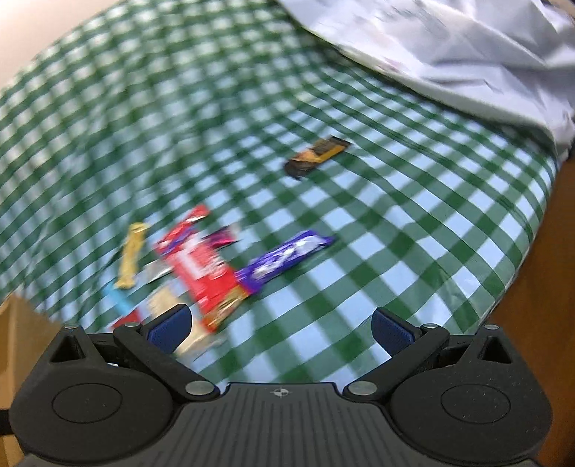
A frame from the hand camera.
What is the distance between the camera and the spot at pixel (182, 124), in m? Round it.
0.51 m

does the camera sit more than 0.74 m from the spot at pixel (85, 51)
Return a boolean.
False

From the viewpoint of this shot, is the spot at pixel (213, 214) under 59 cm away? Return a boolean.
True

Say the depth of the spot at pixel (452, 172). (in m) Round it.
0.35 m

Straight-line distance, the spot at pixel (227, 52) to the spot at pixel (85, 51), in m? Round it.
0.34 m

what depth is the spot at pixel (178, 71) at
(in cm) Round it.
49 cm

